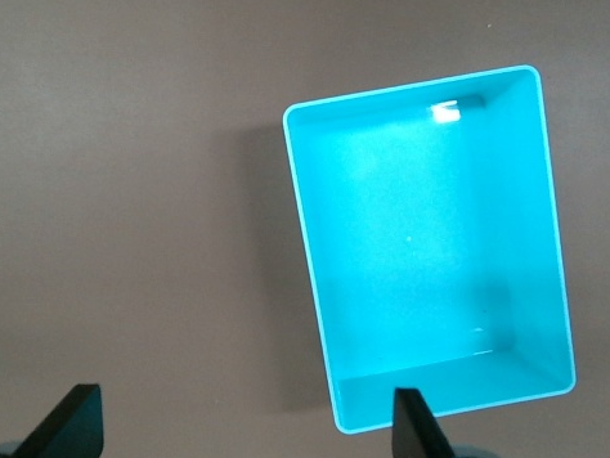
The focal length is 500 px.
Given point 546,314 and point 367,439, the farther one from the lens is point 367,439.
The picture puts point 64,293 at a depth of 21.8 inches.
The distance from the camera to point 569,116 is 22.4 inches.
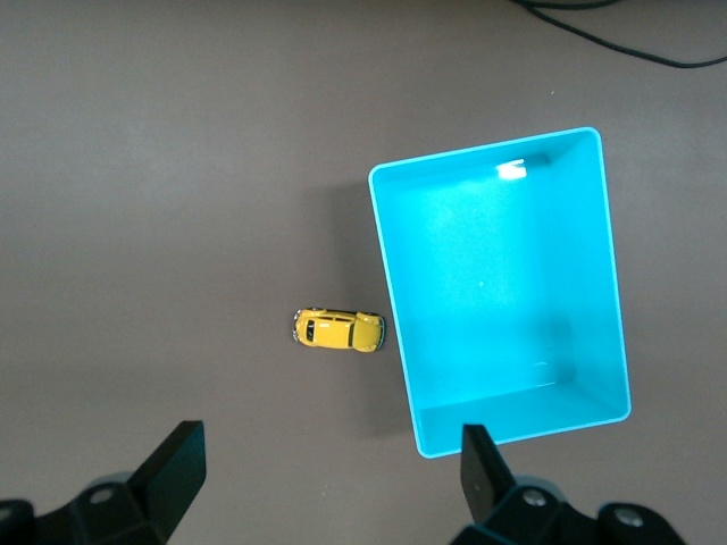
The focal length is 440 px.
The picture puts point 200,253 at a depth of 21.5 inches.
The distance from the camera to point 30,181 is 20.9 inches.
